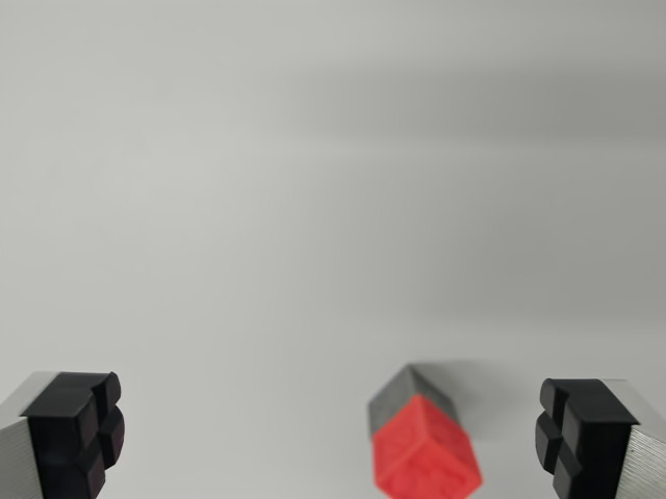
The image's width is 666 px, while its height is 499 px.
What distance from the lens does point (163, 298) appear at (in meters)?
0.444

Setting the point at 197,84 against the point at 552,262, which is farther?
the point at 552,262

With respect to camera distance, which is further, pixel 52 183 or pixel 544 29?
pixel 52 183

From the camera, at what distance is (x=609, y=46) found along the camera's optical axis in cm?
38.4

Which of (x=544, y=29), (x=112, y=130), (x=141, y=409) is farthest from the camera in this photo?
(x=141, y=409)

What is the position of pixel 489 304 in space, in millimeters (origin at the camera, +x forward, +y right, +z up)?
(439, 124, -44)

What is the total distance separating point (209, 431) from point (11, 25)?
36.3cm

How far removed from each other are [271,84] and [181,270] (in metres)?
0.167

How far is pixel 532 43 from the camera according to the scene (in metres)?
0.385

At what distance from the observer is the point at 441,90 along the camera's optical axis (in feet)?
1.296

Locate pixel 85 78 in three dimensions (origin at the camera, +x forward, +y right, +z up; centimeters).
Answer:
(39.9, -19.1, 13.0)

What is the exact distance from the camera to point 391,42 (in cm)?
38.7

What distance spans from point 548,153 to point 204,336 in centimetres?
31.6

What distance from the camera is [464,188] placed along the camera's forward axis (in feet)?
1.359

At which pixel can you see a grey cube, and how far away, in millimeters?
(401,393), 427 millimeters

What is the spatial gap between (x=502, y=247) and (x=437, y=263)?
5.3cm

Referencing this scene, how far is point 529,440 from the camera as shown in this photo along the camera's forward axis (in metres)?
0.471

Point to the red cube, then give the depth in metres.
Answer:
(427, 455), 0.357 metres

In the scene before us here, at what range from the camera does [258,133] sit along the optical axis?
0.407 m
